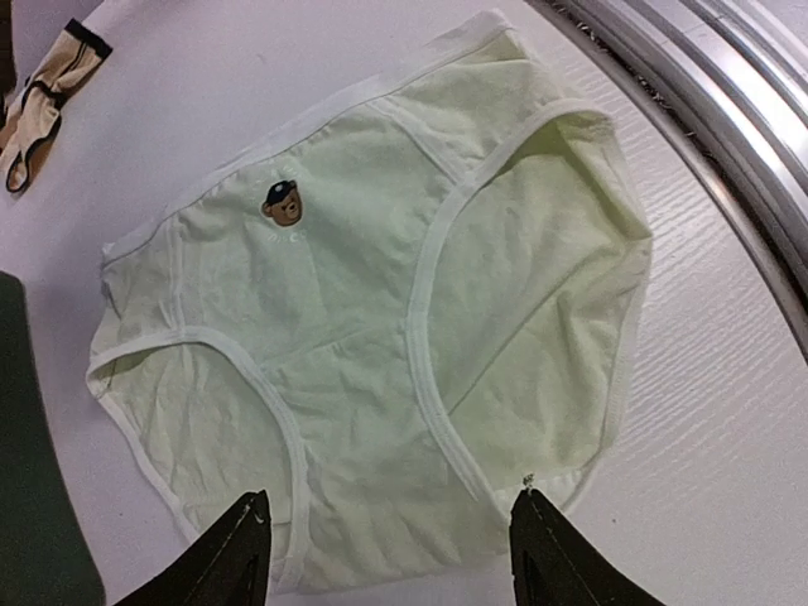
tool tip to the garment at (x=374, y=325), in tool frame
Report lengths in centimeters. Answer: Left by 0.7 cm, up by 0.1 cm, forward by 9.3 cm.
